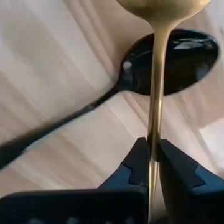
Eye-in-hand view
Range to the black spoon near (x=172, y=59)? (Unit: mm) Number only.
Answer:
107
Ranking point (x=129, y=124) and point (x=162, y=146) by distance from the camera, which comes out farther?
Answer:
point (x=129, y=124)
What is the depth value of point (x=116, y=14)? (Unit: mm) Number only.
Answer:
104
What is the distance between the camera and point (x=112, y=145)? (Unit: mm) Number only.
Answer:
153
Say the depth of point (x=173, y=100). (Unit: mm) Number only.
Answer:
134
How far away from the viewer does point (x=209, y=180) sit? (Unit: mm) Number only.
Answer:
59
